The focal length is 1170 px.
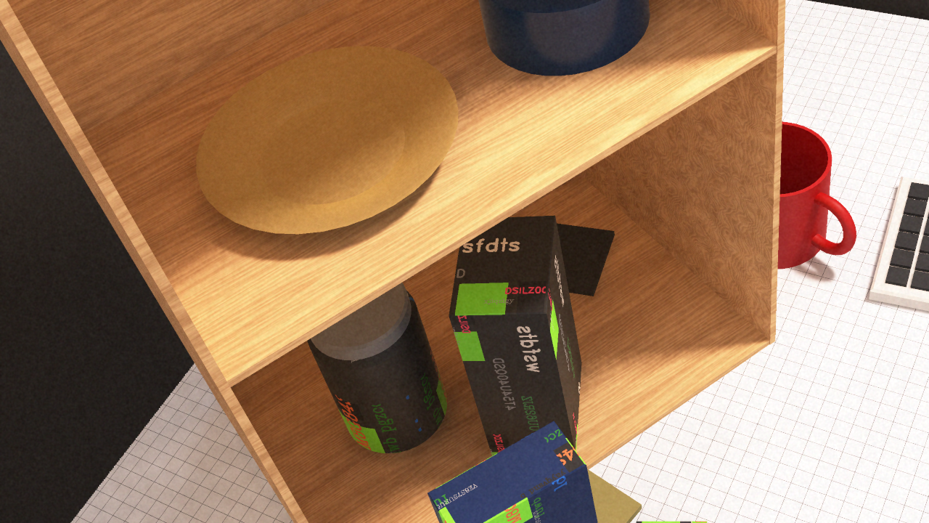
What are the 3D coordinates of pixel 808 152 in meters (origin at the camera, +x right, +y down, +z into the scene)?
(0.283, -0.089, 0.962)

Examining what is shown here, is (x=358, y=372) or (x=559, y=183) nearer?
(x=559, y=183)

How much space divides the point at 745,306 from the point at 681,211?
9.0 centimetres

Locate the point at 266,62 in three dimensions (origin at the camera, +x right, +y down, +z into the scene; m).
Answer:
(-0.132, -0.132, 0.779)

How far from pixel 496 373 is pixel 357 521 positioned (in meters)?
0.170

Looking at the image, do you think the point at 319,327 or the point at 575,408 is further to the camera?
the point at 575,408

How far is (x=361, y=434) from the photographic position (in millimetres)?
897

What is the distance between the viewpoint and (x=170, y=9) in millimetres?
747

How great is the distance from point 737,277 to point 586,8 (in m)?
0.313

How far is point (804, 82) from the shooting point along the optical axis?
1.107 meters

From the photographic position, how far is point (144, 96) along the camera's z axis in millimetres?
774

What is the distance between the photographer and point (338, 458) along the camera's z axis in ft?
3.013

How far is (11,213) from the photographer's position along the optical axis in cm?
115.7

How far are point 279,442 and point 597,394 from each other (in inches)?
10.12

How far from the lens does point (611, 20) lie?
0.694 metres

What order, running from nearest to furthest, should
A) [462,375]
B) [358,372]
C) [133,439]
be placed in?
[358,372]
[462,375]
[133,439]

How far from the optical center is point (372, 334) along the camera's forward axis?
2.673ft
